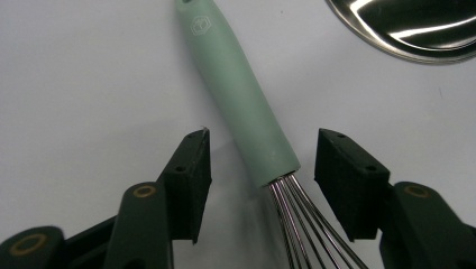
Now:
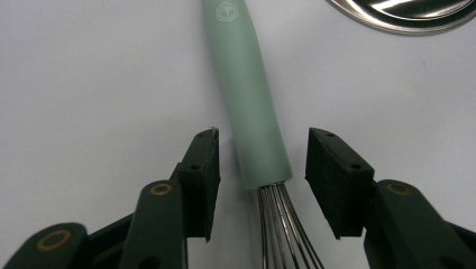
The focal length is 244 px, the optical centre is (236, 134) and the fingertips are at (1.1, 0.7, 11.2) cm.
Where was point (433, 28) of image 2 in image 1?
[448, 58]
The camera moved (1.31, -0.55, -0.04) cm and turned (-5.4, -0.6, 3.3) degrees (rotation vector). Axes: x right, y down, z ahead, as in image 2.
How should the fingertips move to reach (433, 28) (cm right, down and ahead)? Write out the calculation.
In image 1: (448, 58)
Lens distortion: small
Without the rotation = (448, 58) rotated by (5.4, 0.6, -3.3) degrees = (455, 18)
Parallax in x = 455 - 433 = 22 px
Pixels from centre = 455 - 236 = 219 px
Depth = (focal length · move right - pixels from centre · move ahead) / parallax = (244 · 1.31 - 219 · (-0.04)) / 22 = (319.64 - (-8.76)) / 22 = 328.4 / 22 = 14.9 cm
Right of the camera ≈ 12.2 cm
Down from the camera ≈ -6.6 cm
From the fingertips = (right, down, depth) - fingertips = (12.2, -6.6, 14.9) - (1.1, 0.7, 11.2) = (11.1, -7.3, 3.7) cm
Would the fingertips close on that exact spot? no
